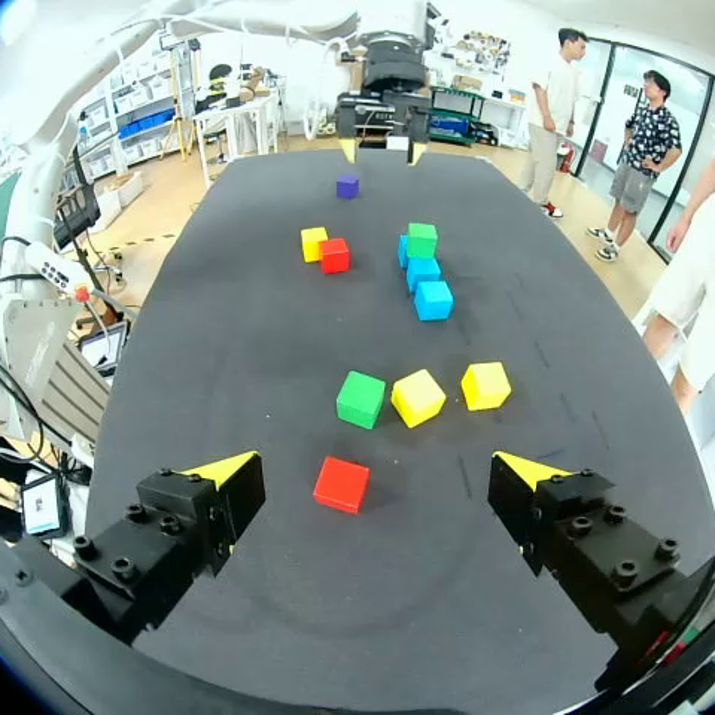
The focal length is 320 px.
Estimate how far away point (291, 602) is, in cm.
15.6
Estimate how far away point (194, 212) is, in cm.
45.2
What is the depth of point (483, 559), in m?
0.187
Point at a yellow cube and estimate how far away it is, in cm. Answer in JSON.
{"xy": [486, 386], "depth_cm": 24.8}
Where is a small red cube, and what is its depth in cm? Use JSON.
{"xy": [343, 480], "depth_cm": 19.2}
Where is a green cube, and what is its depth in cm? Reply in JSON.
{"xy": [359, 398], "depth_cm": 23.2}
